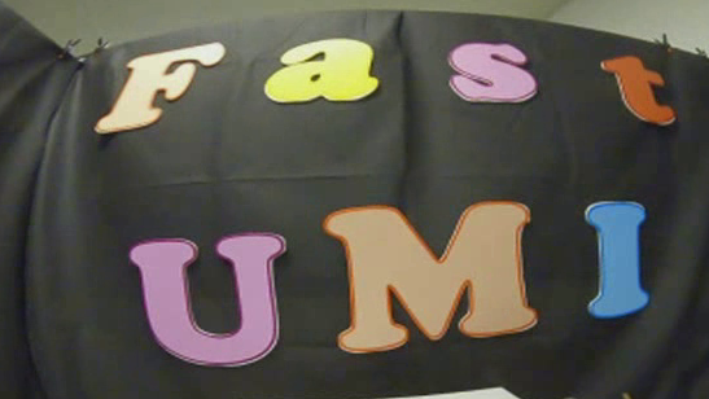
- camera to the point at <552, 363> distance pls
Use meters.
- Roughly 0.647 m
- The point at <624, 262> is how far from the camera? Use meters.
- Roughly 0.669 m
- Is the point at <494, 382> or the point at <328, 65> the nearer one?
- The point at <494, 382>
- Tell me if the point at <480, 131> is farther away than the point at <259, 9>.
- Nope
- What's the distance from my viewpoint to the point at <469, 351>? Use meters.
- Roughly 0.653 m
